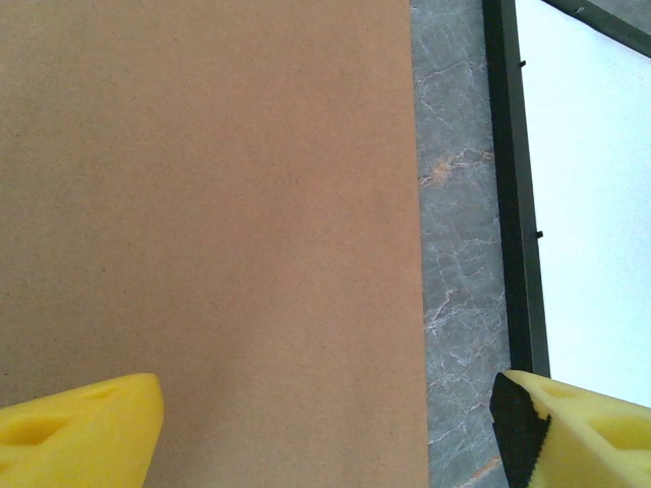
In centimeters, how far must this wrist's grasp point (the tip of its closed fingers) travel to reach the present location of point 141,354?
9.2

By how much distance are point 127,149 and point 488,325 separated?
0.211 meters

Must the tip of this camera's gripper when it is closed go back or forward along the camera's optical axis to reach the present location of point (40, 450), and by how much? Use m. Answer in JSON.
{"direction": "back", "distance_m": 0.033}

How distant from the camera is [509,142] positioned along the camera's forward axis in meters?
0.257

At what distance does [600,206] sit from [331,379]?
25.6cm

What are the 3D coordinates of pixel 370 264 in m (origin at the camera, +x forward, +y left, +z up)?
(0.205, -0.026, -0.010)

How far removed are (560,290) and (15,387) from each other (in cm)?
29.6

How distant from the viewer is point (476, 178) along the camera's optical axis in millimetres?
252

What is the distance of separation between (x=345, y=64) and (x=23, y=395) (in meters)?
0.207

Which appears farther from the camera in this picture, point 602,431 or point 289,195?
point 289,195

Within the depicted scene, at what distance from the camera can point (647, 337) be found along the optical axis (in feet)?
0.988

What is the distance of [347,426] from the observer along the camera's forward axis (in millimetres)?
185

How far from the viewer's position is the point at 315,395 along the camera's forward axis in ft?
0.592

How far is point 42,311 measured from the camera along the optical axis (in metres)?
0.141

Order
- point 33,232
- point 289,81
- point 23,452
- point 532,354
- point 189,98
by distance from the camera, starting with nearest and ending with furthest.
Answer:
point 23,452, point 33,232, point 189,98, point 289,81, point 532,354

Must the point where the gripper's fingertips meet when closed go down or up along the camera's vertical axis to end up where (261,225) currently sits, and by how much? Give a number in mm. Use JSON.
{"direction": "up", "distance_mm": 44}

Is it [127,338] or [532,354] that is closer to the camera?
[127,338]

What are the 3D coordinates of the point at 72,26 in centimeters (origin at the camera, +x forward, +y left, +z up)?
(16.1, 10.1, 8.9)

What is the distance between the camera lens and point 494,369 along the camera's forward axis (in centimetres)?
23.2

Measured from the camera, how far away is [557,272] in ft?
0.878

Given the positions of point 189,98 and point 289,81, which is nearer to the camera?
point 189,98

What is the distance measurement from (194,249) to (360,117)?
11.4 centimetres

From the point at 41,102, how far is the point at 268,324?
125mm

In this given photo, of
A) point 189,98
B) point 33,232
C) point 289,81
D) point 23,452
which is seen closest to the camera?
point 23,452

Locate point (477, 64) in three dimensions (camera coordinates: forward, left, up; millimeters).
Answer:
(270, -107, 123)

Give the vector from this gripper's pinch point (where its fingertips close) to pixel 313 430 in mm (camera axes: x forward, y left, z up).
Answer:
(84, 4, -48)

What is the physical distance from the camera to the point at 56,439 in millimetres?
64
